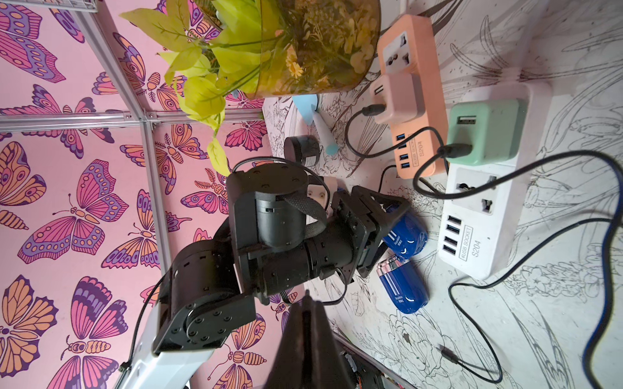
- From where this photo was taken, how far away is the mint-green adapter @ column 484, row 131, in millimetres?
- Approximately 141 mm.
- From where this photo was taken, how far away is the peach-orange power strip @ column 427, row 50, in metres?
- It's roughly 0.226 m from the lens.
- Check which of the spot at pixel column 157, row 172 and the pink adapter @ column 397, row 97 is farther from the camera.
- The spot at pixel column 157, row 172, I'd say.
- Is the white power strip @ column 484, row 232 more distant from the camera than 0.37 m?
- no
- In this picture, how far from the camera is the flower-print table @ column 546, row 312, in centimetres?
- Somewhere near 18.8 cm.
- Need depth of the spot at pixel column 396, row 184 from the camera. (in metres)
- I'd estimate 0.311 m.
